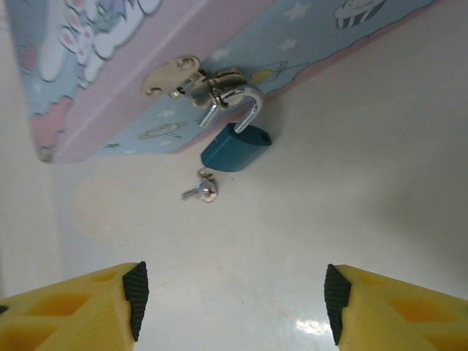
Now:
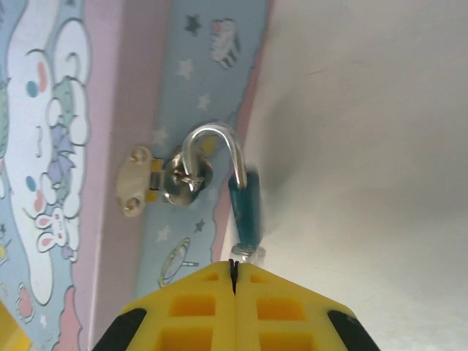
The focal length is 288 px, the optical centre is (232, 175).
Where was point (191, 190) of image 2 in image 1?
moved
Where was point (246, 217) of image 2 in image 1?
moved
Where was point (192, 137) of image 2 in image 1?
moved
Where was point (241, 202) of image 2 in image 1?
moved
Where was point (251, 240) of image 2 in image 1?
moved
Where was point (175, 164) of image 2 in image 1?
moved
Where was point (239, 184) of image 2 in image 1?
moved
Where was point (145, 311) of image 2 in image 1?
on the gripper
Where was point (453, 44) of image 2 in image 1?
out of view
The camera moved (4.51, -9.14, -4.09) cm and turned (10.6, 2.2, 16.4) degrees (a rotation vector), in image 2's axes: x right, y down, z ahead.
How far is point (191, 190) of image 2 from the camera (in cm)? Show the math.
Match in image 1: it moved, so can't triangulate
Depth by eye: about 11.0 cm
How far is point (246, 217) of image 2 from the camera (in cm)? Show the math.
Match in image 1: it moved, so can't triangulate
Depth by eye: about 11.5 cm
